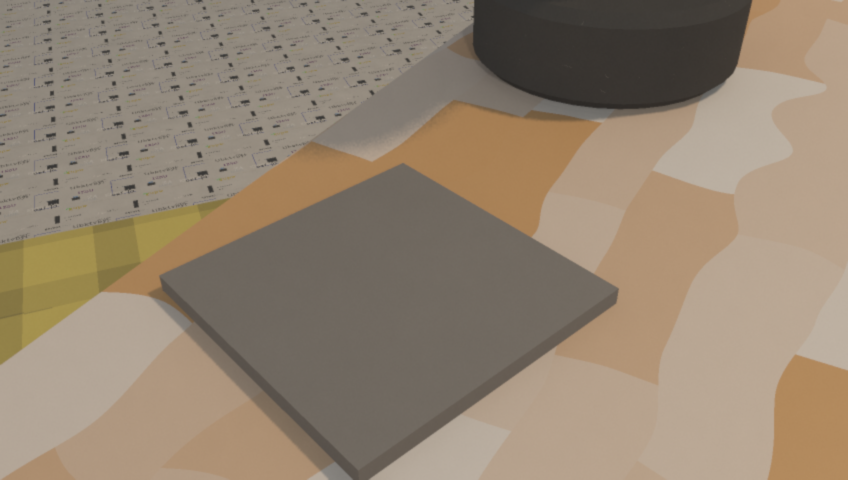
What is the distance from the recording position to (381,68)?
228.0cm

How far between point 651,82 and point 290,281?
0.15m

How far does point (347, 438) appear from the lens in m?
0.17

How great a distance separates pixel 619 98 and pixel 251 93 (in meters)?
1.98

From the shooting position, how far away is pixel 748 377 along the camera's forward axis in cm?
18.5

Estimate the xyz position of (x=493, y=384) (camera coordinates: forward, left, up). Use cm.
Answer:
(18.1, -1.5, -3.2)

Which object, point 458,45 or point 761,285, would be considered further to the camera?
point 458,45

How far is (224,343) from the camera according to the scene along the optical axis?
0.626 ft

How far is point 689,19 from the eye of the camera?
27.1 centimetres

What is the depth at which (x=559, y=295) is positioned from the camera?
201mm

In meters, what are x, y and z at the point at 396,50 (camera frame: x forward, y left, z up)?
(2.378, 0.080, 0.548)

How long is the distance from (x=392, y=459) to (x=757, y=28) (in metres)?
0.27

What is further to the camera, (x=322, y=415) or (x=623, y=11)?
(x=623, y=11)

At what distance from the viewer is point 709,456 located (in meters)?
0.17

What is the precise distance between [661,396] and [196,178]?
1.74 metres

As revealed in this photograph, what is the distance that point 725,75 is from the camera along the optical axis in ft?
0.97

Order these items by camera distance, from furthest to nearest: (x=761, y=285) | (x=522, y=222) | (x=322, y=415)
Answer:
(x=522, y=222), (x=761, y=285), (x=322, y=415)
